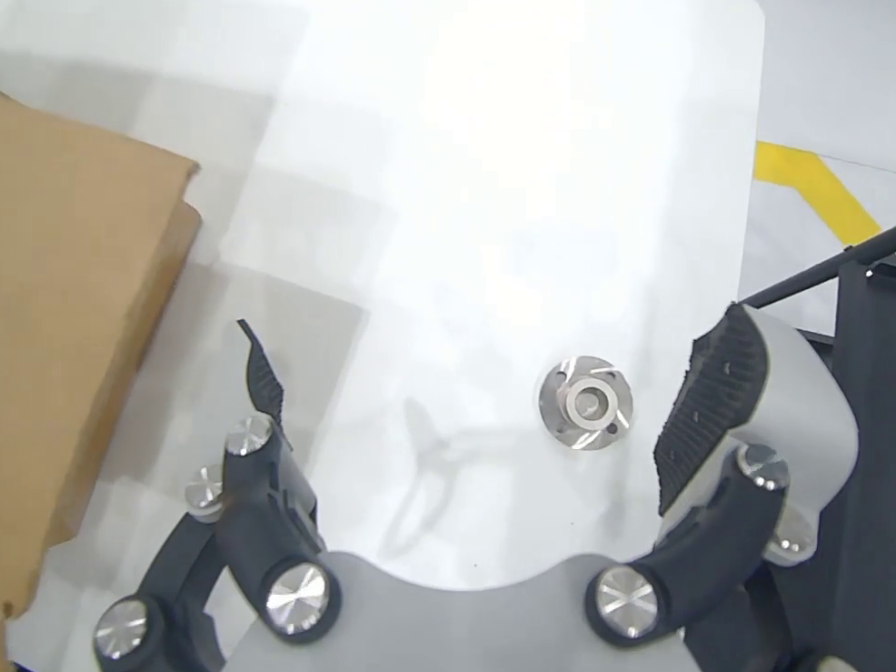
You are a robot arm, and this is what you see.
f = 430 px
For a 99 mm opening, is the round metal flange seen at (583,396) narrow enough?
Yes.
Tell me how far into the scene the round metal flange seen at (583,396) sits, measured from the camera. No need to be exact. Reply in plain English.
The range from the camera to the round metal flange seen at (583,396) is 261 mm.
